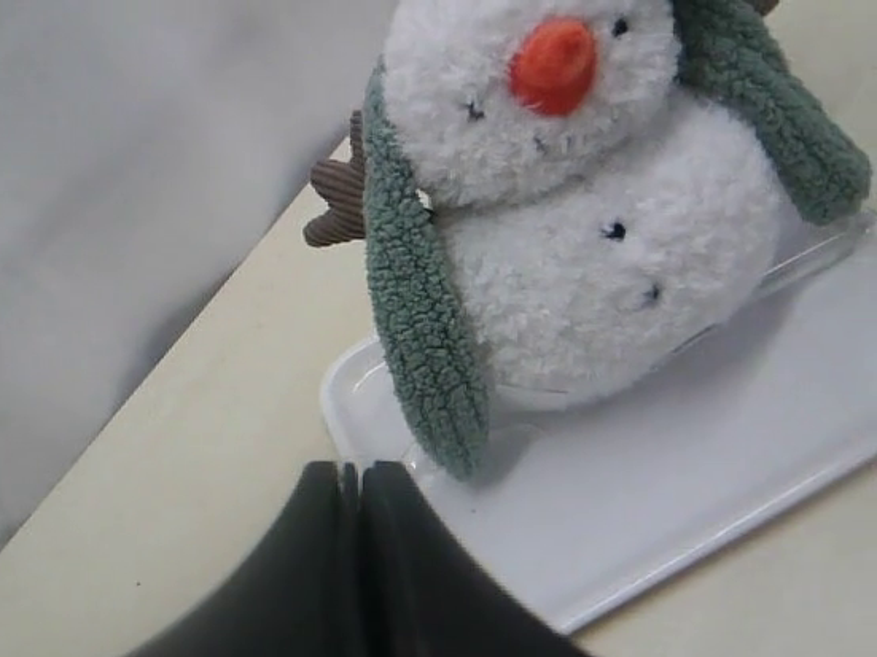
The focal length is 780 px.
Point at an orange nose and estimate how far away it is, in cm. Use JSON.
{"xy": [553, 67], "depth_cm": 26.9}
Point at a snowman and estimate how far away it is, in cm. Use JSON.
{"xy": [578, 171], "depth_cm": 29.5}
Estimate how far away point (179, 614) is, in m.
0.380
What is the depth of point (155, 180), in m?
0.503
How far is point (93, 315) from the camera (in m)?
0.489
